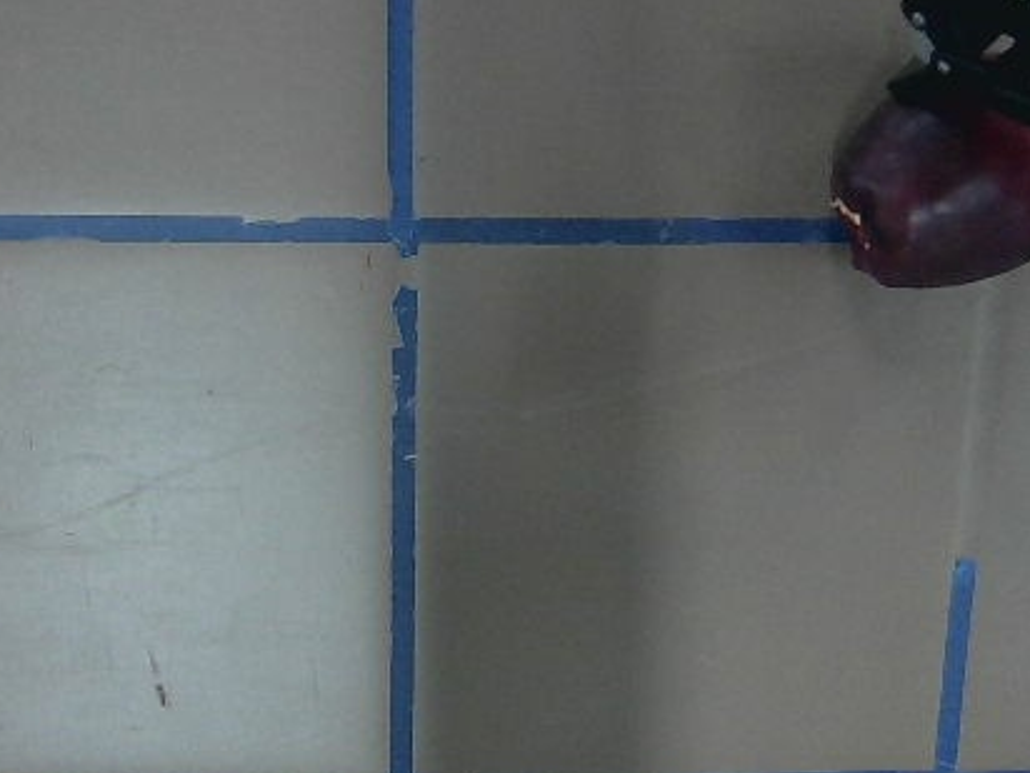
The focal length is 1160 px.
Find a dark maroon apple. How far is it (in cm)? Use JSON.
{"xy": [958, 193], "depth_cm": 40.6}
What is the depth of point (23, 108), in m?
0.44
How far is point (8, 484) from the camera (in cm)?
47.0
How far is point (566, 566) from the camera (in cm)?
48.6
